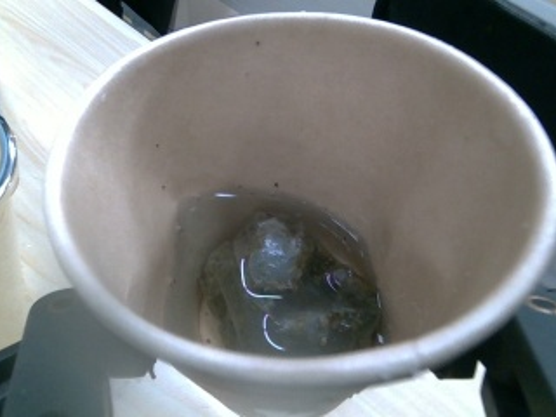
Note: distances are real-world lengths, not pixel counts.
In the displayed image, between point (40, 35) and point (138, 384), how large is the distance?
0.353 metres

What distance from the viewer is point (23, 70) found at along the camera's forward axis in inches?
12.36

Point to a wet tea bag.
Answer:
(284,282)

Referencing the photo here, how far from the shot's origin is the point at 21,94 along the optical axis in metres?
0.295

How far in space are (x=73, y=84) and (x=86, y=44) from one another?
73 millimetres

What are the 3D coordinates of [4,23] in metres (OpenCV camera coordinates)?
(-0.271, -0.184, 0.347)

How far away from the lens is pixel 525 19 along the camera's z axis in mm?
521

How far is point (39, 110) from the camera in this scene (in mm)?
291

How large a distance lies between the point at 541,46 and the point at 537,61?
20 mm

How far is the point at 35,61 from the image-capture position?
12.88 inches

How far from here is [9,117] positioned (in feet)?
0.906

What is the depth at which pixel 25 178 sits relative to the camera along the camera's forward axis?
0.808 feet

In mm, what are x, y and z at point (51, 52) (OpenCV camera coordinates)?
(-219, -150, 343)

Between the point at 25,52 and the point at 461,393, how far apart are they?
44.9cm

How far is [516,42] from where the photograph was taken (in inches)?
21.18

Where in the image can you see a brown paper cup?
[292, 148]
